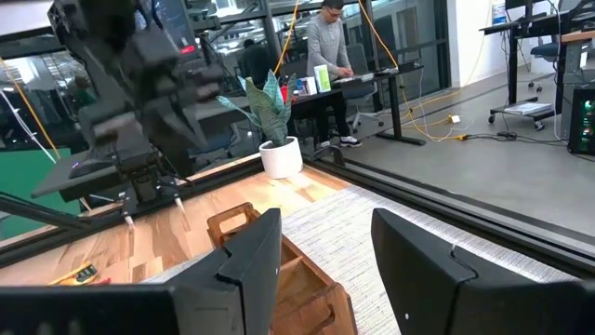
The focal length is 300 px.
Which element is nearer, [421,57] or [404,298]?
[404,298]

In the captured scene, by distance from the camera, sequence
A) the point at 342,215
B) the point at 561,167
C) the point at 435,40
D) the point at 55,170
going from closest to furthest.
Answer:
the point at 342,215
the point at 55,170
the point at 561,167
the point at 435,40

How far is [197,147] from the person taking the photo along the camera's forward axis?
0.370 m

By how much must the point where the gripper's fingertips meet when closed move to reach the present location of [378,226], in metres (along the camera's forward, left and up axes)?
(-0.011, -0.014, 0.000)

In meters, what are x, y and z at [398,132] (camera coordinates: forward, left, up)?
(3.267, -1.030, 0.389)

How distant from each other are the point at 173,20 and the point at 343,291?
3.563ft

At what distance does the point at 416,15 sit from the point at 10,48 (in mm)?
4623

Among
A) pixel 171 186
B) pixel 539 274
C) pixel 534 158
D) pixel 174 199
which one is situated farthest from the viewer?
pixel 534 158

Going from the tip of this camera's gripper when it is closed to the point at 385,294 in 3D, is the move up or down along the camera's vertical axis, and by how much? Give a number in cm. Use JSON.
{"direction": "down", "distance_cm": 11.4}

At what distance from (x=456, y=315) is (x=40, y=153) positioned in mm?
3928

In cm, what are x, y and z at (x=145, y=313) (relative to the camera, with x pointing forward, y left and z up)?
(3.5, 1.9, -1.7)

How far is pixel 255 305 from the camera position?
7.0 centimetres

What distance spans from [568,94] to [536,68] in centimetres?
191.7

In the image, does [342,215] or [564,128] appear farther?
[564,128]

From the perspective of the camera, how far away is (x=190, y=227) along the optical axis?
577mm

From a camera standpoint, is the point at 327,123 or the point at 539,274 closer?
the point at 539,274

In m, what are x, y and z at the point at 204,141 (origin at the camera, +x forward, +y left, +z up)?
(0.375, 0.123, 0.033)

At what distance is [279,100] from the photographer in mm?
689

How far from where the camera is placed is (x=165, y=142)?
38.2 cm

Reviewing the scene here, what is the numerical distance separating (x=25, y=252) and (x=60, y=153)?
3125mm

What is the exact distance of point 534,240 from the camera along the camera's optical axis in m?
0.329

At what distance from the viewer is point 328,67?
8.385 ft

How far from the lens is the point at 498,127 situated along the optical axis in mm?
2979

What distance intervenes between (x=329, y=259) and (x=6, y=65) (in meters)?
3.886

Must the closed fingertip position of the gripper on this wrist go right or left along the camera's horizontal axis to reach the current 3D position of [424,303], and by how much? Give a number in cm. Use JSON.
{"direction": "right", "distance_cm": 1.8}

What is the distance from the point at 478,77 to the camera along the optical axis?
14.811 ft

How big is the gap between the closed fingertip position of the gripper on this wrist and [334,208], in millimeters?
414
